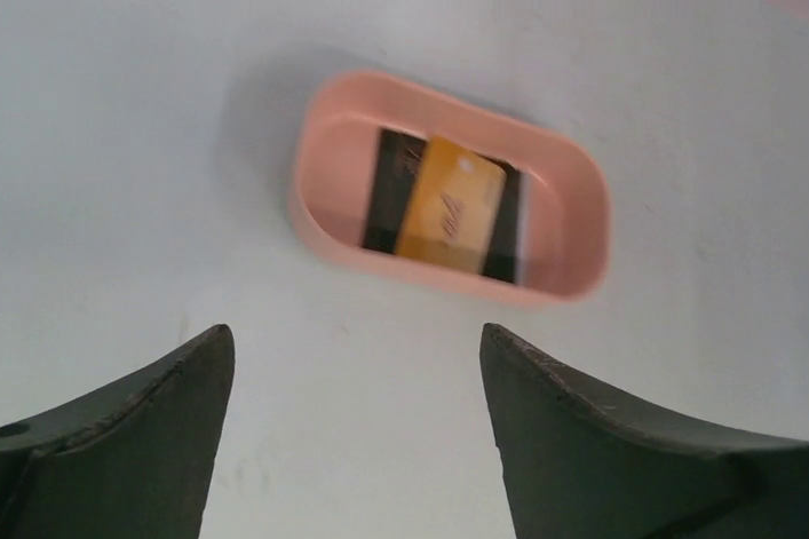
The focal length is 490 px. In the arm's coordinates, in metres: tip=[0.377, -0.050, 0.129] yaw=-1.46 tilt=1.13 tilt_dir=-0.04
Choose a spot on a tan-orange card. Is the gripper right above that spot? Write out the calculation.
Tan-orange card: pixel (452, 206)
Spot straight below the gripper: (287, 358)
Error right in the image ≈ 0.096 m
Error up in the image ≈ 0.092 m
Image right, in the arm's axes = (cos(yaw), sin(yaw)) = (cos(-1.46), sin(-1.46)) = (0.111, -0.994)
Image up, in the arm's axes = (-sin(yaw), cos(yaw)) = (0.994, 0.111)
Move = error right · image right + error up · image up = 0.096 · (0.111, -0.994) + 0.092 · (0.994, 0.111) = (0.102, -0.085) m
New position = tip + move = (0.377, -0.050) + (0.102, -0.085) = (0.479, -0.135) m
Length of the move = √(0.102² + (-0.085)²) = 0.133 m
Lined up (within 0.02 m)? 0.133 ≥ 0.02, so no
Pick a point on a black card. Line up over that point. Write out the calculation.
Black card: pixel (383, 189)
Spot straight below the gripper: (287, 358)
Error right in the image ≈ 0.052 m
Error up in the image ≈ 0.098 m
Image right, in the arm's axes = (cos(yaw), sin(yaw)) = (cos(-1.46), sin(-1.46)) = (0.111, -0.994)
Image up, in the arm's axes = (-sin(yaw), cos(yaw)) = (0.994, 0.111)
Move = error right · image right + error up · image up = 0.052 · (0.111, -0.994) + 0.098 · (0.994, 0.111) = (0.103, -0.041) m
New position = tip + move = (0.377, -0.050) + (0.103, -0.041) = (0.480, -0.091) m
Length of the move = √(0.103² + (-0.041)²) = 0.111 m
Already lined up (within 0.02 m)? 0.111 ≥ 0.02, so no
